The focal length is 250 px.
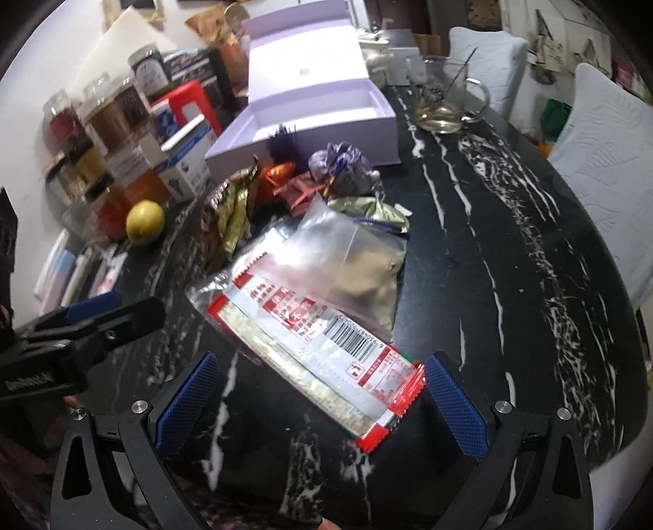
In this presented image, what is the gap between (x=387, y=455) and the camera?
110 mm

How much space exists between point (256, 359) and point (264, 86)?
1.534 ft

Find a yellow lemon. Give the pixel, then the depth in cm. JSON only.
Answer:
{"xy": [145, 222], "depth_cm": 24.7}

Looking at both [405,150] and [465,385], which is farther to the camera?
[405,150]

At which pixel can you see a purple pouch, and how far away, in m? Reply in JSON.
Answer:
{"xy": [343, 167], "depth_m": 0.170}

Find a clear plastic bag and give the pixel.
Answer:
(359, 265)

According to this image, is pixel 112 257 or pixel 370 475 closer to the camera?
pixel 370 475

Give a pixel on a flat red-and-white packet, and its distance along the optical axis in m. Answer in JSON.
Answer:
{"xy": [322, 346], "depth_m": 0.140}

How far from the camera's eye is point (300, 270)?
0.146 m

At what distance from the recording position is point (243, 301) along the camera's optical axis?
0.529 feet

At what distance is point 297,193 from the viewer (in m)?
0.195

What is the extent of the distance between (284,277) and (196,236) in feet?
0.552

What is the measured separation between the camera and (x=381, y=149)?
241 millimetres

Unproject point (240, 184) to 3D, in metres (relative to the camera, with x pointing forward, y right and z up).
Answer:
(0.204, -0.071, 0.083)

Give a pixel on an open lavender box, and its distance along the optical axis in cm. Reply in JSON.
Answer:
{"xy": [322, 118], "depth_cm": 37.2}

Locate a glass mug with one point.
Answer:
(445, 102)

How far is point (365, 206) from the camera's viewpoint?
0.186 m

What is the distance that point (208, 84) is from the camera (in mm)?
361

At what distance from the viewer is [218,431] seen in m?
0.135

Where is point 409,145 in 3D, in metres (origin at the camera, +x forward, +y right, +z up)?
(0.274, 0.113, 0.169)

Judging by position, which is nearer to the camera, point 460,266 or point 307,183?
point 460,266

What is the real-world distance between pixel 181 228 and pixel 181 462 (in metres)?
0.263

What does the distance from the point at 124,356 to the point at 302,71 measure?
20.18 inches
